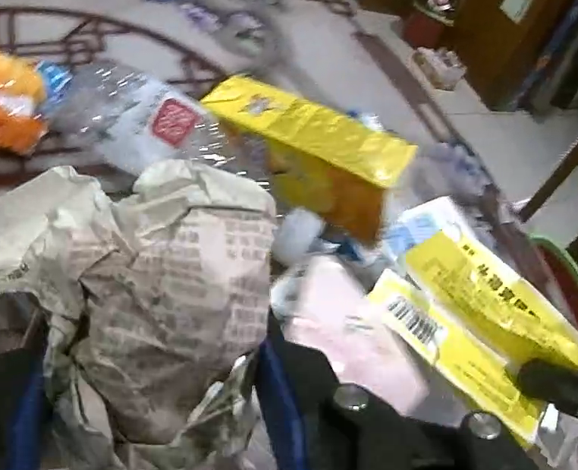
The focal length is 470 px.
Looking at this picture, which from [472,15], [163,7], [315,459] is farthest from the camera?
[472,15]

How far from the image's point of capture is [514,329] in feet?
0.669

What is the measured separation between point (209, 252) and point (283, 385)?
31 mm

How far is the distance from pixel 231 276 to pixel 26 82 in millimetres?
224

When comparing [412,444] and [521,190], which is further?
[521,190]

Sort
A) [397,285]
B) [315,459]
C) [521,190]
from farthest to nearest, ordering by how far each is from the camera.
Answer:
[521,190]
[397,285]
[315,459]

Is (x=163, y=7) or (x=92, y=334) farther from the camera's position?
(x=163, y=7)

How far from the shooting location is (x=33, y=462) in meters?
0.068

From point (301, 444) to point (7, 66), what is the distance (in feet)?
0.871

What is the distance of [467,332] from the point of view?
8.38 inches

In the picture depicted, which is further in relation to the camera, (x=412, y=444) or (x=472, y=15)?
(x=472, y=15)

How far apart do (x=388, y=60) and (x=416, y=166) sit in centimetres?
17.5

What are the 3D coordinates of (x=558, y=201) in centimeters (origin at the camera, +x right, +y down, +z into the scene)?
(142.7, -12.9, 213.4)

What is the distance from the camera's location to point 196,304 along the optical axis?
0.298ft

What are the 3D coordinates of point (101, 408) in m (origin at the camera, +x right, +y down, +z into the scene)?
(-0.035, 0.035, 0.082)

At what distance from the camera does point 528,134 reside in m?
2.408

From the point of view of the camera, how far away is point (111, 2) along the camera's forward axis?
15.63 inches

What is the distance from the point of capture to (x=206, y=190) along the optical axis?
0.103 metres

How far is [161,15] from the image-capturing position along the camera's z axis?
0.411 m

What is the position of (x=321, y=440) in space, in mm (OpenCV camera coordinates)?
(7, 35, 76)

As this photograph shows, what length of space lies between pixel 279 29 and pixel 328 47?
0.057 meters

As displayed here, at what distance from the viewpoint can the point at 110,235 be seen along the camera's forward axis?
0.304 ft

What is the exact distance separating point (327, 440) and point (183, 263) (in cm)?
4.5
